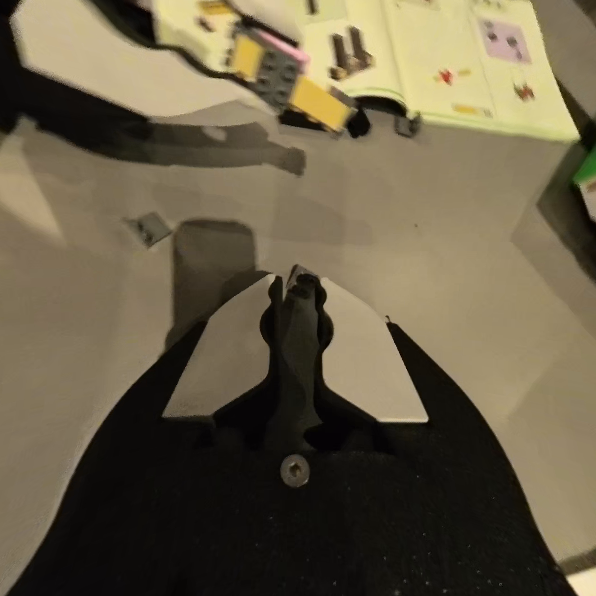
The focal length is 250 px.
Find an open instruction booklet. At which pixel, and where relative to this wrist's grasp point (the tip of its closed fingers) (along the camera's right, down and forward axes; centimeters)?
(435,48), offset (12.9, -22.5, 9.2)

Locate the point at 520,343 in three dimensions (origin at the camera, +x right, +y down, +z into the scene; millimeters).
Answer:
(175, 36, 197)

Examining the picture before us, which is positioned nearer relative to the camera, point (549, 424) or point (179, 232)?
point (179, 232)

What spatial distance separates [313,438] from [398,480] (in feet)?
0.36

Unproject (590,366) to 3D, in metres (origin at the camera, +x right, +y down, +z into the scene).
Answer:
(0.245, 0.057, 0.209)

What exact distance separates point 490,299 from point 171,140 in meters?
0.26

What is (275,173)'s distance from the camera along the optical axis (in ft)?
0.57

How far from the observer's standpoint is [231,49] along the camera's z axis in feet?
0.29

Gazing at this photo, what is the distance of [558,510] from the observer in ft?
0.58

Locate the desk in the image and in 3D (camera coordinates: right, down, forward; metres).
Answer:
(419,258), at (0.092, -0.030, 0.190)

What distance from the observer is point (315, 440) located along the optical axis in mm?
147

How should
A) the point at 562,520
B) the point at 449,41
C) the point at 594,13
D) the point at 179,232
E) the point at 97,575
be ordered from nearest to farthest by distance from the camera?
the point at 97,575 < the point at 179,232 < the point at 562,520 < the point at 449,41 < the point at 594,13

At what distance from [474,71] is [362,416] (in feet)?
1.13

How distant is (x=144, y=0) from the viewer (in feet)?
0.38

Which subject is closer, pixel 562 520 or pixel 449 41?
pixel 562 520

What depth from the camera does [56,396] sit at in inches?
4.80

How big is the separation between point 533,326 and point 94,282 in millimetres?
311

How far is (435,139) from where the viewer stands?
21.7cm

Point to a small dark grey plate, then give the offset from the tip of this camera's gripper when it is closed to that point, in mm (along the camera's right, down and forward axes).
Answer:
(300, 281), offset (1, -1, 18)

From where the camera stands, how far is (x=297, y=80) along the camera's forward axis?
0.10 meters
